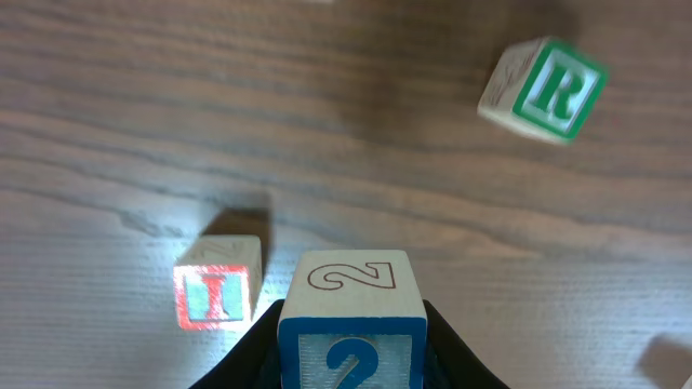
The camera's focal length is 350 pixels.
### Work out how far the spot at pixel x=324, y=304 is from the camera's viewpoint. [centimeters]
7.2 cm.

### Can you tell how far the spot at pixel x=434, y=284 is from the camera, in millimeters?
185 mm.

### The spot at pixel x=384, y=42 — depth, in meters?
0.151 m.

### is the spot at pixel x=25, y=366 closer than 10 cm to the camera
No.

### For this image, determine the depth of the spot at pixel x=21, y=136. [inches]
5.9 in.

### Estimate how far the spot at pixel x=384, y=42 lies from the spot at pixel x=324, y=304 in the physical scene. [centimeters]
12.0 cm.

